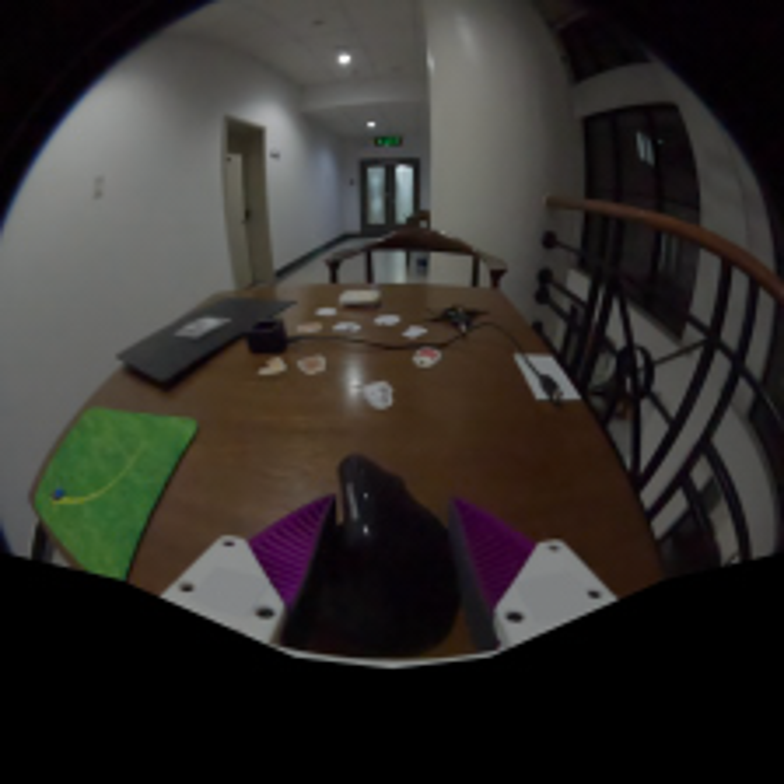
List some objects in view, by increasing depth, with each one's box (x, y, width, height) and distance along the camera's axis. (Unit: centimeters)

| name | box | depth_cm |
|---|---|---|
| white paper | [364, 382, 28, 28] | 30.9 |
| black cable | [287, 322, 277, 84] | 31.4 |
| white paper | [514, 354, 67, 48] | 37.3 |
| black box | [245, 318, 42, 36] | 38.1 |
| black laptop | [119, 298, 175, 87] | 39.9 |
| white paper | [175, 315, 56, 25] | 45.4 |
| wooden chair | [326, 224, 182, 63] | 115.5 |

